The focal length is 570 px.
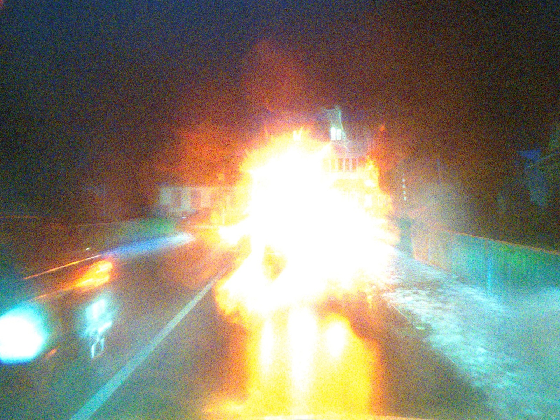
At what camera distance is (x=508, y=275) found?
28.7 ft

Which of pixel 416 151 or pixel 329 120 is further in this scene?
pixel 329 120

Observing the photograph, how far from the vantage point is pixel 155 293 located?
404 inches

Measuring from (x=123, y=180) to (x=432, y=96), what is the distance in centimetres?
6056

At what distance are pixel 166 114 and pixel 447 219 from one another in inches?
2470

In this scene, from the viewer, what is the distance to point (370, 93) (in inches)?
971

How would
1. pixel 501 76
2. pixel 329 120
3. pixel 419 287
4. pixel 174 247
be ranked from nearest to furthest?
pixel 419 287 < pixel 501 76 < pixel 174 247 < pixel 329 120

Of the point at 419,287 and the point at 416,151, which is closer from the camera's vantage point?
the point at 419,287

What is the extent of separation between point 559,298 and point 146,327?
17.1 feet

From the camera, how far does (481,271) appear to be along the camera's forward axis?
33.0 feet

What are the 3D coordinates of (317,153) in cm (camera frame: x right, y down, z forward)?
(412, -581, 6105)

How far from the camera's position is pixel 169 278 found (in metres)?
12.6

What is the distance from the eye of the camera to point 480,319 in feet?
24.3

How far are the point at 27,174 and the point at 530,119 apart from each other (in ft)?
74.2

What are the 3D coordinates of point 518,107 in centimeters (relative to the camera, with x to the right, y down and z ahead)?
(824, -337, 1922)

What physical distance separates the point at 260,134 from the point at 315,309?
5290 centimetres

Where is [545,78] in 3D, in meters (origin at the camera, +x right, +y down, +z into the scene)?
(9.82, -4.62, 20.49)

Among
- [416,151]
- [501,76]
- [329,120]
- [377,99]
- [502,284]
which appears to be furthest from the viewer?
[329,120]

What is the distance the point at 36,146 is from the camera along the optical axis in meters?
28.9

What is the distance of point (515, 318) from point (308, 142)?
54.6 meters

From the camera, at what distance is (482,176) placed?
1922 cm

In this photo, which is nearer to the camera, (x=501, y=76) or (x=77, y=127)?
(x=501, y=76)

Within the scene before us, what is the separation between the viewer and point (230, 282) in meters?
11.5
